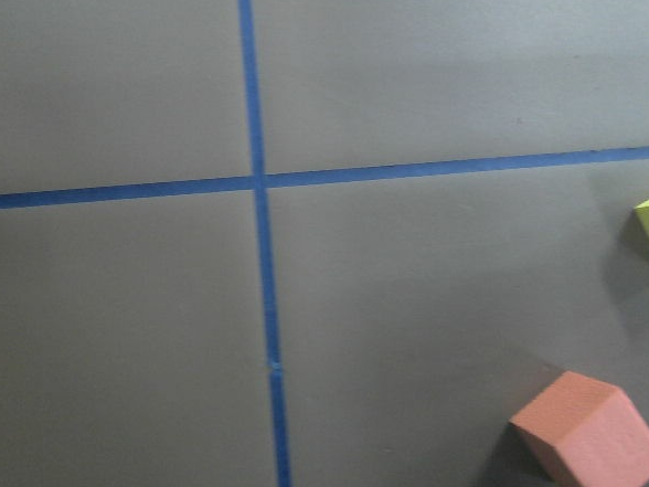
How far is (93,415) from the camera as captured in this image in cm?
35.1

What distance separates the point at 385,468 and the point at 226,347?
0.477 feet

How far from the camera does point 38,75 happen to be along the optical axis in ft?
1.168

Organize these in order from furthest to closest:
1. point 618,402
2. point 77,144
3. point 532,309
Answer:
point 532,309 > point 77,144 > point 618,402

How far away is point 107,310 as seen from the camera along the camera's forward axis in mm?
355

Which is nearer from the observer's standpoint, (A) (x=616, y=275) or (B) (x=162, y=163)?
(B) (x=162, y=163)

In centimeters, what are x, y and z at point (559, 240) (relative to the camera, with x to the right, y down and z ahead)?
(18.1, -0.3, 39.7)

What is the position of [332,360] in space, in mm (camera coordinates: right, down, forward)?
(6, 85, 372)

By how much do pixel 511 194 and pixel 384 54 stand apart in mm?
144

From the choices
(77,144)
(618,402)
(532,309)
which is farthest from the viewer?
(532,309)

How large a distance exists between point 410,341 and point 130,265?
20.7cm

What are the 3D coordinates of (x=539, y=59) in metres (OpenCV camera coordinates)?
(0.168, -0.145, 0.402)

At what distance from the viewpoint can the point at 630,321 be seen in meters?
0.400

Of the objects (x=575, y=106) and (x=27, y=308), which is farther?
(x=575, y=106)

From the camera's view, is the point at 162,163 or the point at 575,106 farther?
the point at 575,106

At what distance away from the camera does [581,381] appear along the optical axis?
369mm

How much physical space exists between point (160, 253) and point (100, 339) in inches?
2.80

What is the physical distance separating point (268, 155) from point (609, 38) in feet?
0.950

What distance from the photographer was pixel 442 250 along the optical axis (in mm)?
385

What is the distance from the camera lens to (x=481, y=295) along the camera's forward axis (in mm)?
387

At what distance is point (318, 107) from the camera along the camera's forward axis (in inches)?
14.93

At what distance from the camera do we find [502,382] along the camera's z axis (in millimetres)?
386

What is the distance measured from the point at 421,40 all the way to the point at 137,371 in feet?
1.046
